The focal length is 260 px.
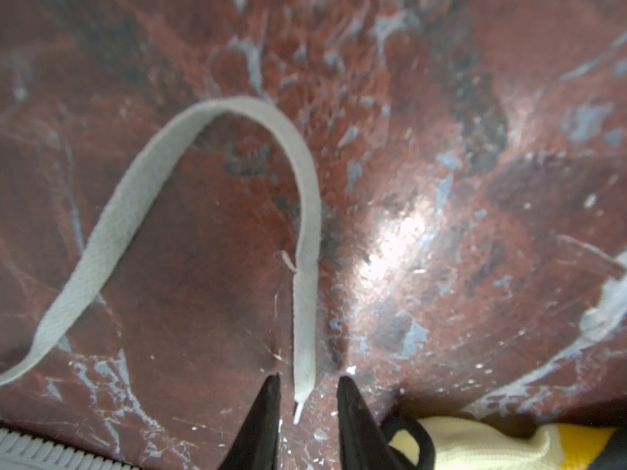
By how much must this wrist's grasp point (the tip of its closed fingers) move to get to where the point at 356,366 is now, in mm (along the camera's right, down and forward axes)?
(20, -5, 6)

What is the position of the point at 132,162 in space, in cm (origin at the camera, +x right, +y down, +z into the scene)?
(-4.3, -1.6, 6.1)

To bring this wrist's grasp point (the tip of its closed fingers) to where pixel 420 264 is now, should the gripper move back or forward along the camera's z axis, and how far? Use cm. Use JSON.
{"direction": "back", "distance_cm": 1.7}

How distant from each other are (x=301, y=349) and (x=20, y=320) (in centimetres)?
9.6

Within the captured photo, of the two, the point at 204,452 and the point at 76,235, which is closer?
the point at 76,235

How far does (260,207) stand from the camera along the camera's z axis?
6.7cm

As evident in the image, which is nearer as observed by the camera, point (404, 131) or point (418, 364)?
point (404, 131)

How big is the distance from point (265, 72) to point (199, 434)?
14.8cm

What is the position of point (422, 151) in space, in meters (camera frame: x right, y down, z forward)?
(0.025, -0.018, 0.061)

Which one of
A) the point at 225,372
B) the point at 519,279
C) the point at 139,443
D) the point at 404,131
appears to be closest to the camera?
the point at 404,131

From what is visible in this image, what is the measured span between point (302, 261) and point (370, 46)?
0.050m

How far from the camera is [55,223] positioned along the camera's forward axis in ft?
0.225

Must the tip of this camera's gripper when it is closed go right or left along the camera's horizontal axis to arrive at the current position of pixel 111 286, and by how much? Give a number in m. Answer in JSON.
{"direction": "left", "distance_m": 0.058}

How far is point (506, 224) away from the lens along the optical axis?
0.071 meters

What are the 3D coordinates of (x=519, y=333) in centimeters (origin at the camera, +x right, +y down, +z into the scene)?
(7.0, 3.1, 9.1)

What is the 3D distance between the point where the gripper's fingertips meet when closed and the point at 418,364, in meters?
0.043

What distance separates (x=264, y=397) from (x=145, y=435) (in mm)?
93

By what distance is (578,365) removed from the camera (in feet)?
0.328

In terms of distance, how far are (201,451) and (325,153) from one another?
0.154m

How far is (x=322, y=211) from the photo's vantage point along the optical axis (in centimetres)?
6.8

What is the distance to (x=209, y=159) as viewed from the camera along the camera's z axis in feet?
0.201

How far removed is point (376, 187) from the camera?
0.065 metres

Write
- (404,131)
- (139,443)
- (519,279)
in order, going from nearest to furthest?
1. (404,131)
2. (519,279)
3. (139,443)

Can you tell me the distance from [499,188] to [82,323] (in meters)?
0.131

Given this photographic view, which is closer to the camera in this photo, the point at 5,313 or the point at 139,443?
the point at 5,313

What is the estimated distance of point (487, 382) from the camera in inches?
4.12

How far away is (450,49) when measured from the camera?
0.052m
